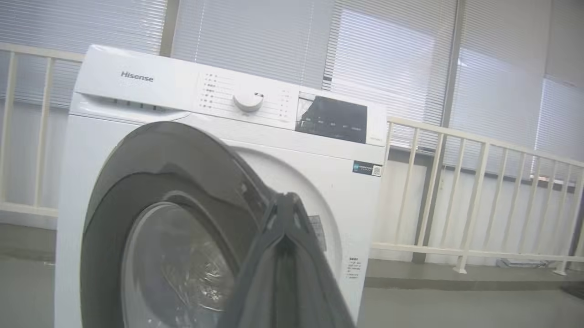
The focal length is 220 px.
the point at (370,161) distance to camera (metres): 0.46
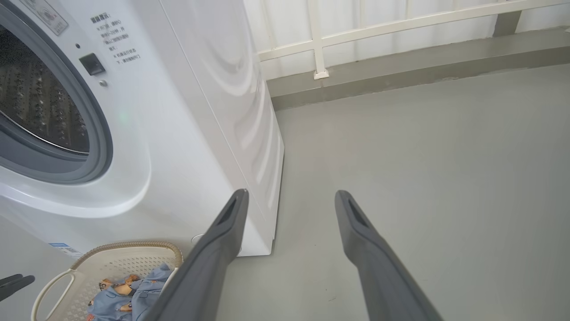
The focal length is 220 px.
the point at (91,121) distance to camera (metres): 0.29
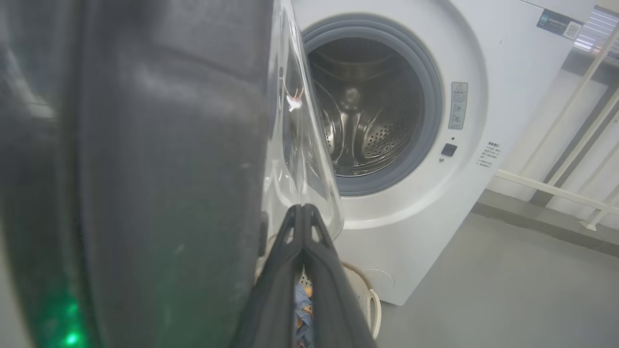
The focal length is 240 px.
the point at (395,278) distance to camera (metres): 0.59
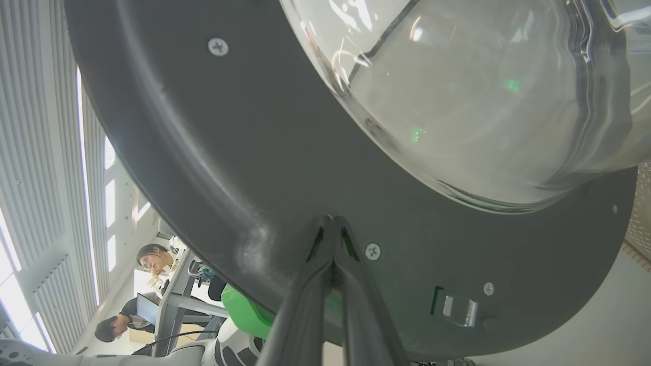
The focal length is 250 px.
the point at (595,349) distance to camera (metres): 0.35
